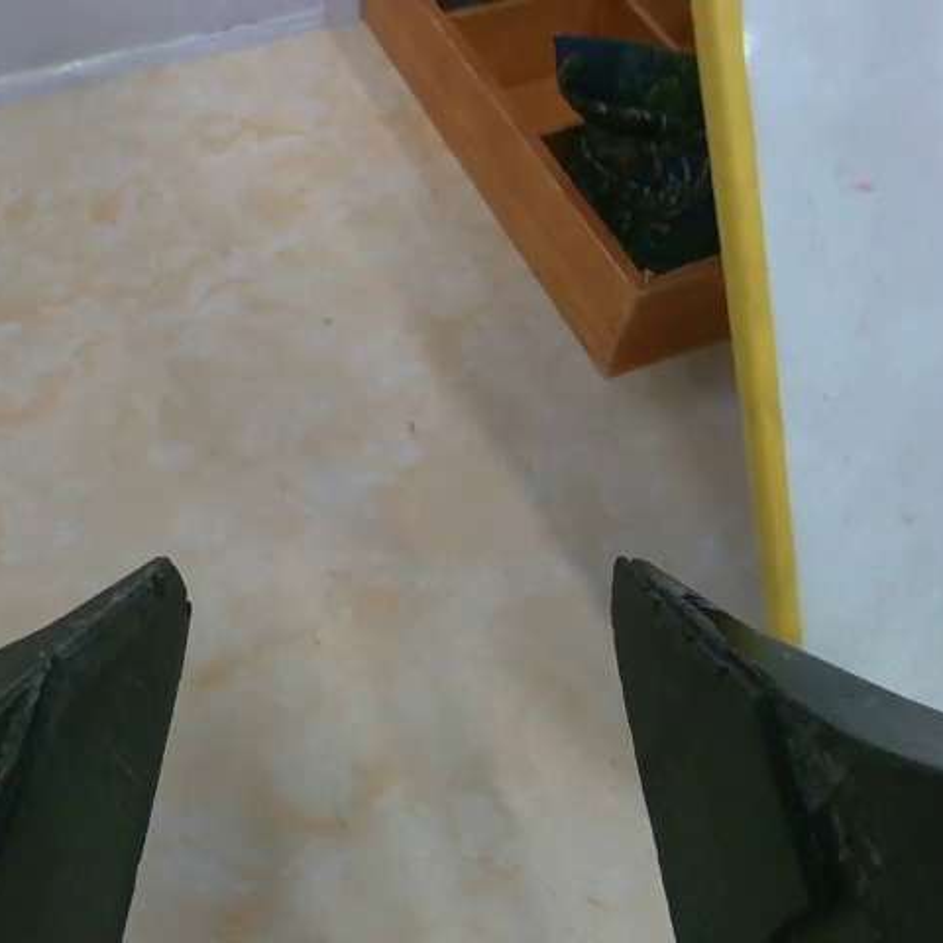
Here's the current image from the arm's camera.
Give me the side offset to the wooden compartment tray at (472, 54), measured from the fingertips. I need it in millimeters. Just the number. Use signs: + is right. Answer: 32
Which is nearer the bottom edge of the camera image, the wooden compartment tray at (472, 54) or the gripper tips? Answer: the gripper tips
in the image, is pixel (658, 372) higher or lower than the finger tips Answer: higher
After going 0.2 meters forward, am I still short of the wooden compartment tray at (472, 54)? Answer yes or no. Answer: yes
